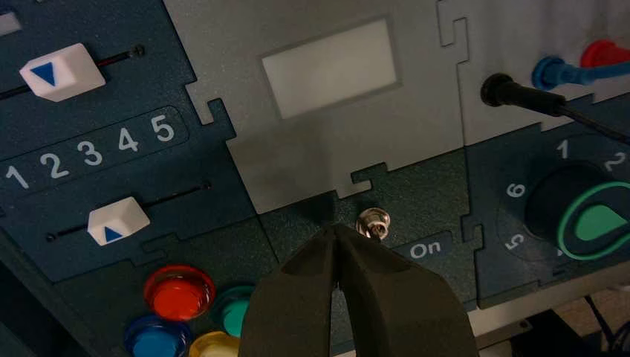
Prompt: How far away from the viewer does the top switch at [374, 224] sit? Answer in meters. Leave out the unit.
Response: 0.150

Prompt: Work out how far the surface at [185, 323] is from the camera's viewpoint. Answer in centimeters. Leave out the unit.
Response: 16.6

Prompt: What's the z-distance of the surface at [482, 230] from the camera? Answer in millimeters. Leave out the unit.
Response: 167

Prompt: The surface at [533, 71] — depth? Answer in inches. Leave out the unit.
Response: 5.3

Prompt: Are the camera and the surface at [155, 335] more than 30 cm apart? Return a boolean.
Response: False

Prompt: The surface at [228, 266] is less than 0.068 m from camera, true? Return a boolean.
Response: False

